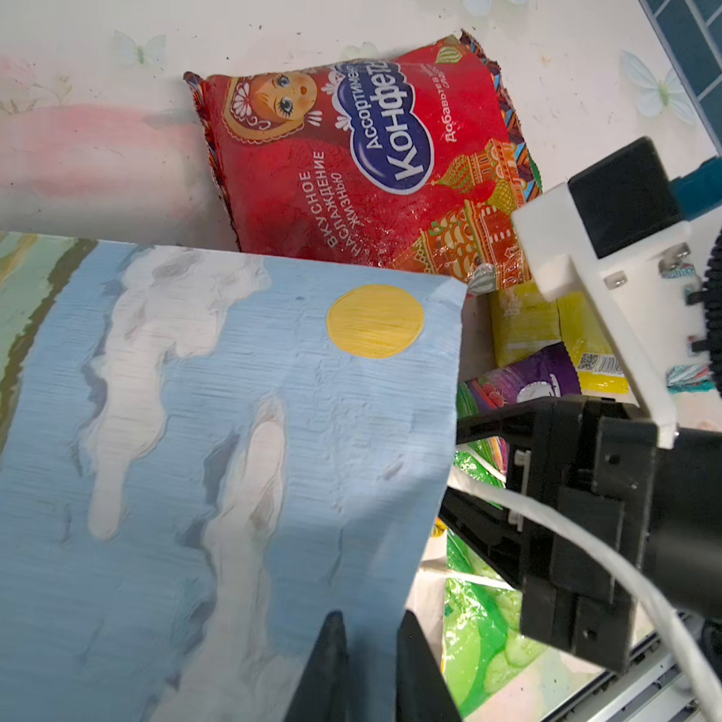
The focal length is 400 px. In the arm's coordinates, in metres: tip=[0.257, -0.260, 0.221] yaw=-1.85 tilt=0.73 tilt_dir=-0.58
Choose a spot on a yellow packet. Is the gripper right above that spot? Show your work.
Yellow packet: at (533, 322)
Spot straight below the gripper: (369, 616)
Gap right in the image ~ 0.187 m
Gap up in the image ~ 0.151 m
Image right, in the arm's axes = (cos(yaw), sin(yaw)) = (cos(-1.85), sin(-1.85)) = (-0.276, -0.961)
Image up, in the arm's axes = (-sin(yaw), cos(yaw)) = (0.961, -0.276)
Move = gap right * image right + gap up * image up = 0.187 * (-0.276, -0.961) + 0.151 * (0.961, -0.276) = (0.093, -0.221) m
Goal = tip + move = (0.257, -0.260) + (0.093, -0.221) = (0.350, -0.481) m
Distance to move = sqrt(0.093**2 + (-0.221)**2) = 0.240 m
Lined up (within 0.02 m)? 0.240 >= 0.02, so no
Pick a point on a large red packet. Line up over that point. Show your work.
Large red packet: at (372, 163)
Spot straight below the gripper: (369, 616)
Gap right in the image ~ 0.036 m
Gap up in the image ~ 0.227 m
Image right, in the arm's axes = (cos(yaw), sin(yaw)) = (cos(-1.85), sin(-1.85)) = (-0.276, -0.961)
Image up, in the arm's axes = (-sin(yaw), cos(yaw)) = (0.961, -0.276)
Move = gap right * image right + gap up * image up = 0.036 * (-0.276, -0.961) + 0.227 * (0.961, -0.276) = (0.208, -0.097) m
Goal = tip + move = (0.257, -0.260) + (0.208, -0.097) = (0.465, -0.357) m
Distance to move = sqrt(0.208**2 + (-0.097)**2) = 0.230 m
Lined up already (within 0.02 m)? 0.230 >= 0.02, so no
